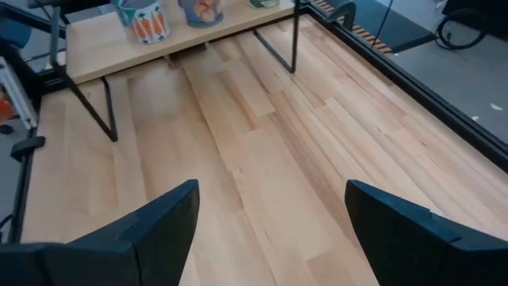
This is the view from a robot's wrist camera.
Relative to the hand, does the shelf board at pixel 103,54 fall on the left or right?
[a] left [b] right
[a]
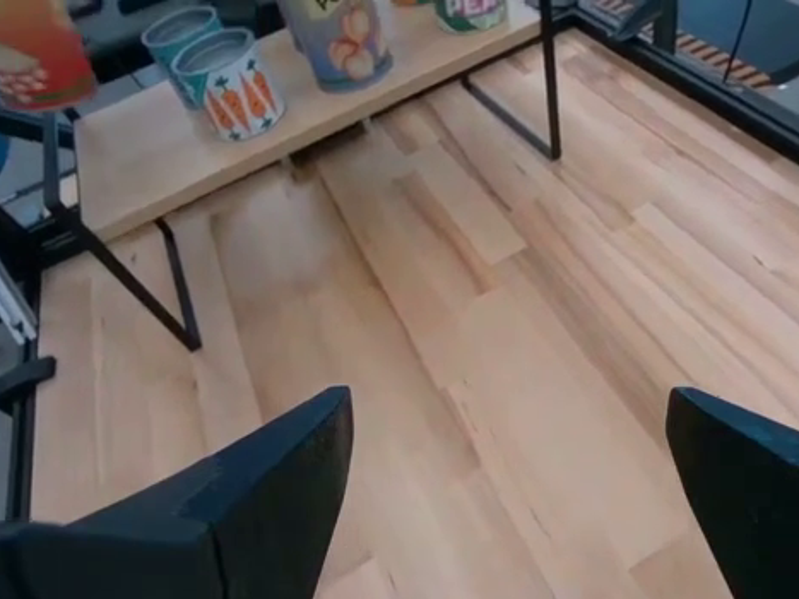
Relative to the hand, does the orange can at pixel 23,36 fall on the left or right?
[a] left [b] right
[a]
